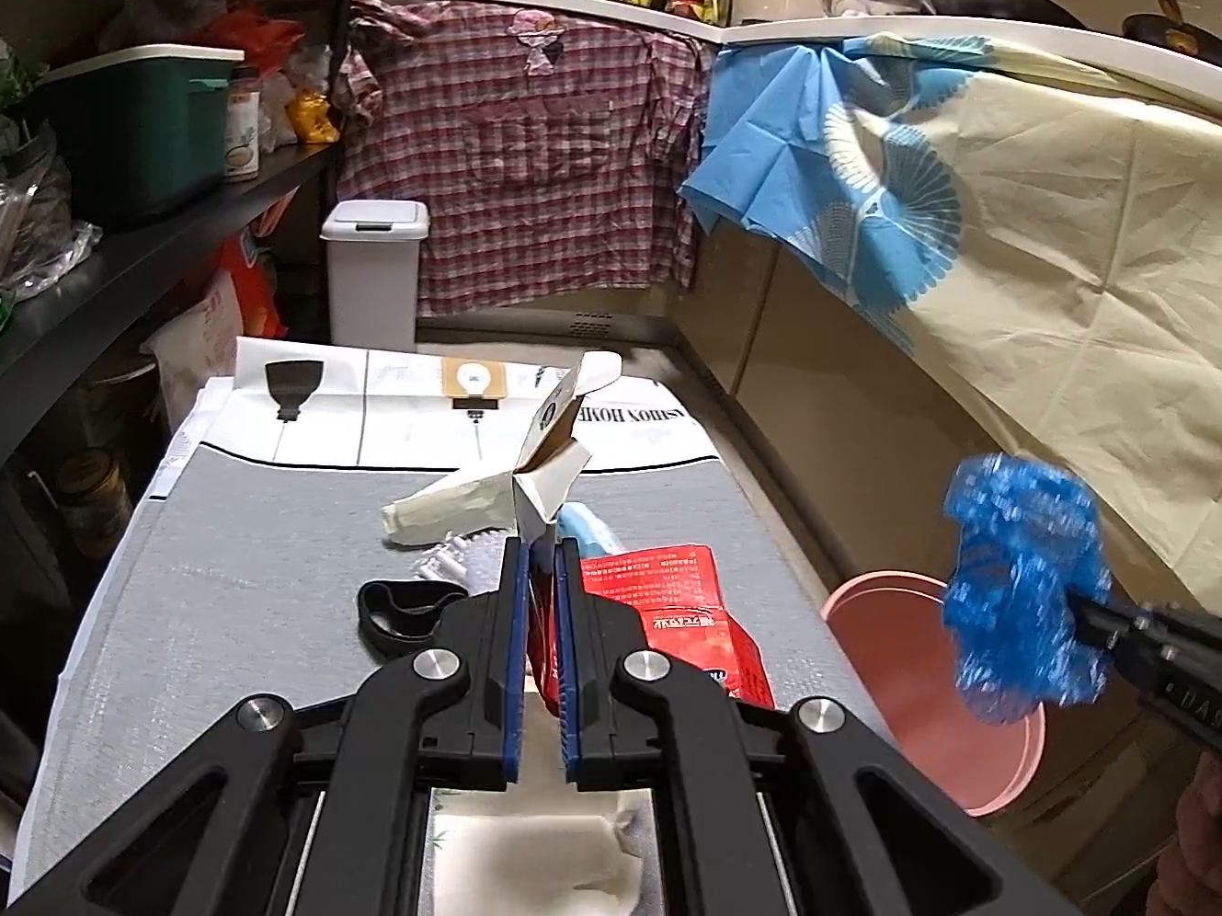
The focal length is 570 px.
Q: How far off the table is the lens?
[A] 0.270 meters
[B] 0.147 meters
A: A
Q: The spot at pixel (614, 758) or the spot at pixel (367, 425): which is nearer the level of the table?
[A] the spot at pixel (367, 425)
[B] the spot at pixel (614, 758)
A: A
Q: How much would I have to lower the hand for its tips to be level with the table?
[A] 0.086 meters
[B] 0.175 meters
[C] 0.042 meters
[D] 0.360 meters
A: B
